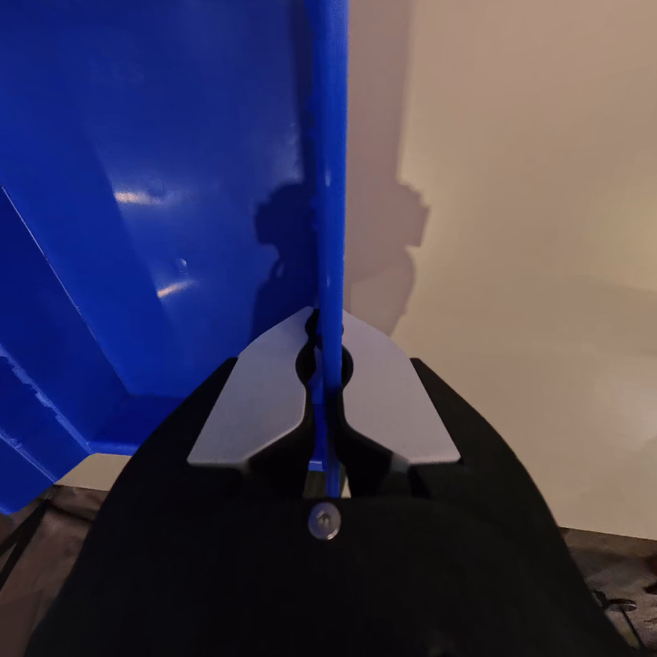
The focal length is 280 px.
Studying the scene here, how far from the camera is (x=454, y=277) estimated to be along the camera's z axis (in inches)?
6.66

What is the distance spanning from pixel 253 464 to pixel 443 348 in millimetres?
171

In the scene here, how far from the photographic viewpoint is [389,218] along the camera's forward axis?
153 millimetres

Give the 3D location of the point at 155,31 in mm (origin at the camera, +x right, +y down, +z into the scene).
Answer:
(-73, -126, 117)

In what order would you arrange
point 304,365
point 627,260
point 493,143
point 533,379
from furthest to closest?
point 533,379
point 627,260
point 493,143
point 304,365

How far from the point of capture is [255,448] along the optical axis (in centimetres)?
6.7

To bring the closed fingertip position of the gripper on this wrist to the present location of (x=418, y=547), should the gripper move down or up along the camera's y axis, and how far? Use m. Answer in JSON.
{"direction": "down", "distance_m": 0.043}

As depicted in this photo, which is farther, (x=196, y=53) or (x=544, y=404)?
(x=544, y=404)

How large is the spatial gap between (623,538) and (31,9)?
297.3cm

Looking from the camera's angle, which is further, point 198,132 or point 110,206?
point 110,206

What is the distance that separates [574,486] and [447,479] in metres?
0.347

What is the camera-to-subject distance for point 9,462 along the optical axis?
6.66 inches

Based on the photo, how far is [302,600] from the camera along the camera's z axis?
41 mm

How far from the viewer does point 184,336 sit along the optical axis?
206mm

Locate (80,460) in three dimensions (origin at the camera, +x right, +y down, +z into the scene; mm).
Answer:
(-189, 100, 210)

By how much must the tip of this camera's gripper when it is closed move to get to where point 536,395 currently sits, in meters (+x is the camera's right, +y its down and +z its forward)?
(0.166, 0.059, 0.073)

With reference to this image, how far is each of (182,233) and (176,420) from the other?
13.1 cm

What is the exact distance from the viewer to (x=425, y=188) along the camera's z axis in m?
0.143

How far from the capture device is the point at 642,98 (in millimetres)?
117

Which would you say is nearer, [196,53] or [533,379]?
[196,53]

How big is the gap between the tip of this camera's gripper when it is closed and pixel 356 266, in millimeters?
45

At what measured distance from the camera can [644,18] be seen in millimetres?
104

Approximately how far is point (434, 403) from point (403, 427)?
0.014m

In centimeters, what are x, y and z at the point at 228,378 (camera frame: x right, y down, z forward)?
(-3.2, 1.6, 8.8)

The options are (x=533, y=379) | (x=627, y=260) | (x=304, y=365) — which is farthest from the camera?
(x=533, y=379)

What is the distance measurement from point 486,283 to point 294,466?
156 mm

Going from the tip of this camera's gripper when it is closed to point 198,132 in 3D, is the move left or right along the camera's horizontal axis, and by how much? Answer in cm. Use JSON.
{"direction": "left", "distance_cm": 6.2}
